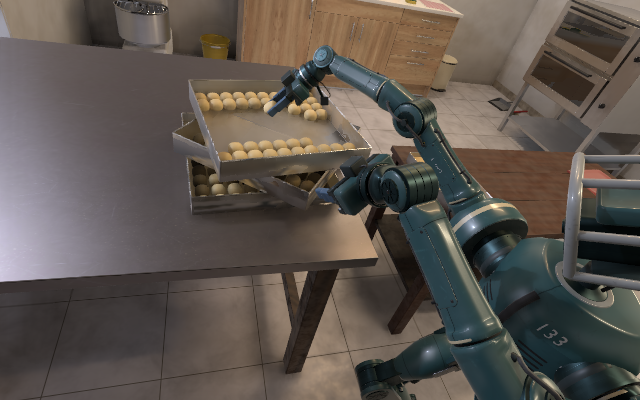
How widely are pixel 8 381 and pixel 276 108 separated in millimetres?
1408

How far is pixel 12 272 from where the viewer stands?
74.8 centimetres

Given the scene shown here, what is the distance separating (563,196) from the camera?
167.9cm

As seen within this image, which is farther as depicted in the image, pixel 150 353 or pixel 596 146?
pixel 596 146

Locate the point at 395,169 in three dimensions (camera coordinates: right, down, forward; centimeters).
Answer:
(9.8, -4.0, 47.1)

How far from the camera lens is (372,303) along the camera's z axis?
74.56 inches

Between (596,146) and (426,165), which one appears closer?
(426,165)

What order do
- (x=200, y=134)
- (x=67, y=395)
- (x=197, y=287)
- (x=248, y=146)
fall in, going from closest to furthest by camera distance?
(x=248, y=146) → (x=200, y=134) → (x=67, y=395) → (x=197, y=287)

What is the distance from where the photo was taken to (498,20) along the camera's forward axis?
4330 millimetres

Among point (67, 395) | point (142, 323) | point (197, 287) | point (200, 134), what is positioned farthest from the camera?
point (197, 287)

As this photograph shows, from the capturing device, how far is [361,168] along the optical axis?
1.863 feet

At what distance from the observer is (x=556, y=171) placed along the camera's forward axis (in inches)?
72.99

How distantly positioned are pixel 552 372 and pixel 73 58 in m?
1.865

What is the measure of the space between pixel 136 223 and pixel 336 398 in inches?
43.64

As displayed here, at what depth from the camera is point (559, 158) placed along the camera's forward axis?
77.81 inches

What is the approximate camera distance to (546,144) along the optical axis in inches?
133.73

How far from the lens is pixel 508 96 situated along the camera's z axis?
4688 millimetres

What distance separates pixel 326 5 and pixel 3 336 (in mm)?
3178

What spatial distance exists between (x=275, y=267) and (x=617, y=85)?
3.124m

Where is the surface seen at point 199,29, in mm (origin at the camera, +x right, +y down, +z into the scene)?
(-1216, -1720, 3640)

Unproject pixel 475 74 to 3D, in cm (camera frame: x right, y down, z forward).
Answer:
(205.8, -166.1, 477.4)

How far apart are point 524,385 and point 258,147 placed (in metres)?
0.795
